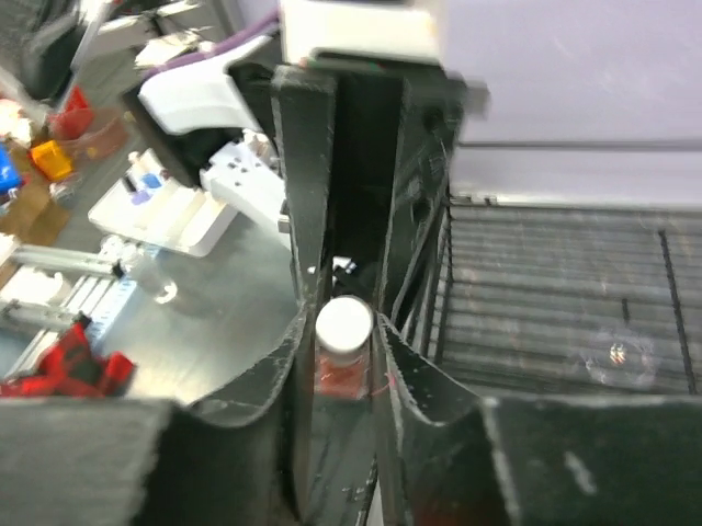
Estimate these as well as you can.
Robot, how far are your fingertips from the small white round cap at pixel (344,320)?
About 0.9 inches straight-line.
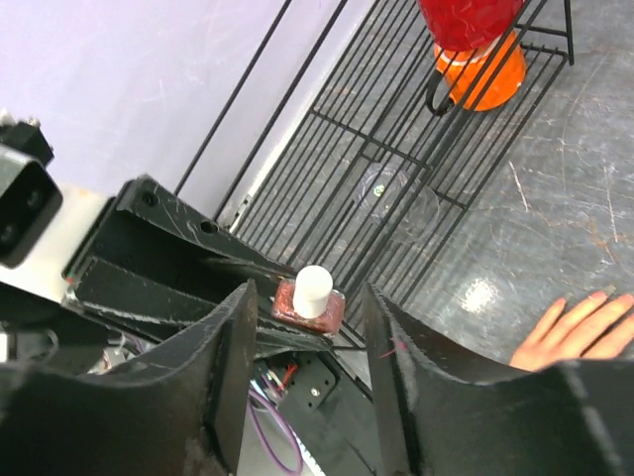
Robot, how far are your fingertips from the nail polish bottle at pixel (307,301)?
About 1.3 inches straight-line.
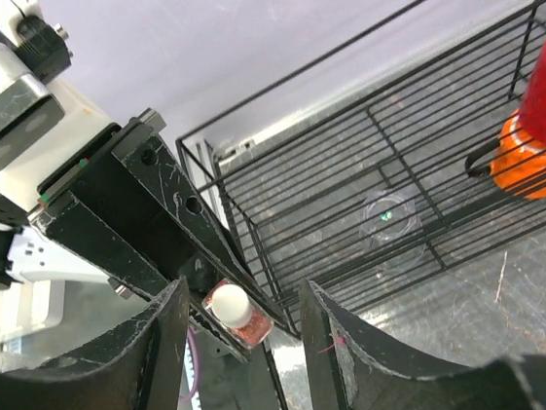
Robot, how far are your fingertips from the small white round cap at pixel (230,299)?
About 0.6 inches straight-line.
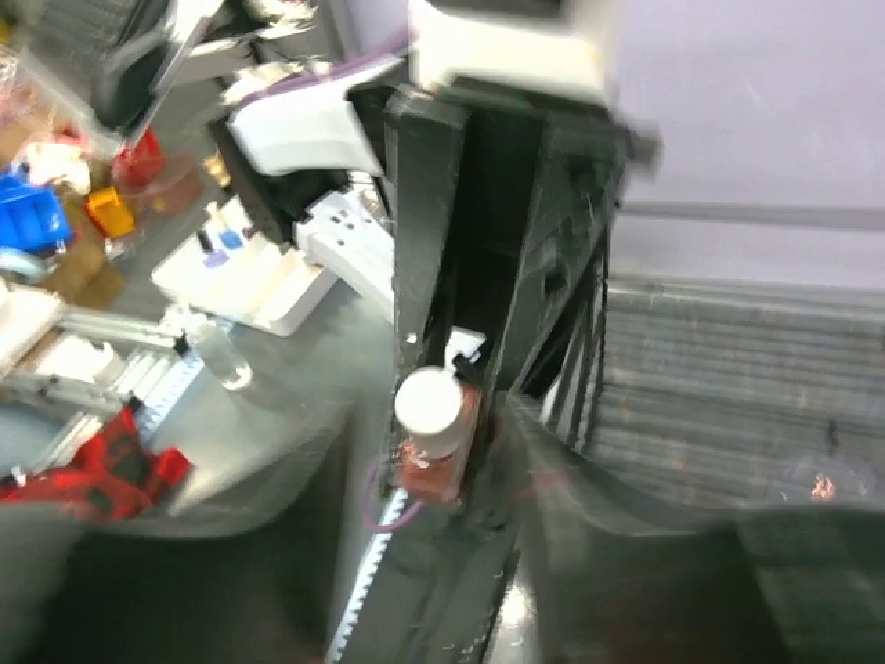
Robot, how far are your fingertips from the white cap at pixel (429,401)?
About 0.7 inches straight-line.
